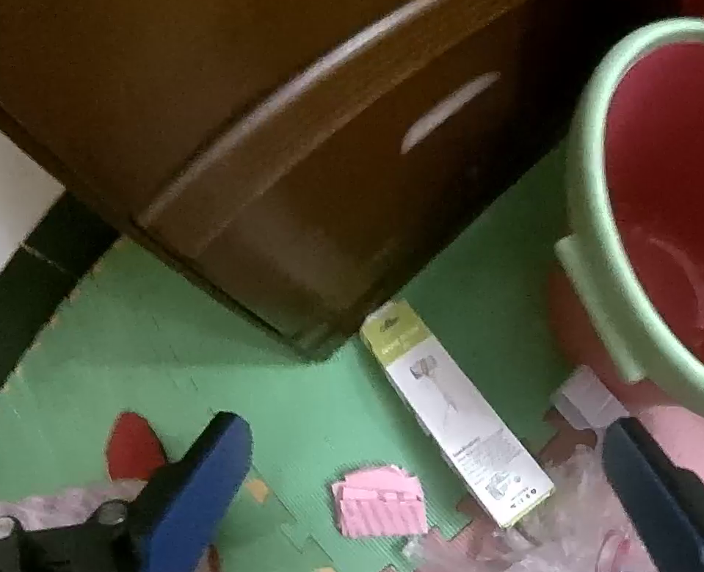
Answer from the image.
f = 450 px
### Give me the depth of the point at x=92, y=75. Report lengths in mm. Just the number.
132

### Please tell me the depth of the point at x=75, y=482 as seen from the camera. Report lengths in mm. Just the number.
489

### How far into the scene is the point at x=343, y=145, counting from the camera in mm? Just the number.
255

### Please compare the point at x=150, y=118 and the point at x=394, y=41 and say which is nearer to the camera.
point at x=150, y=118

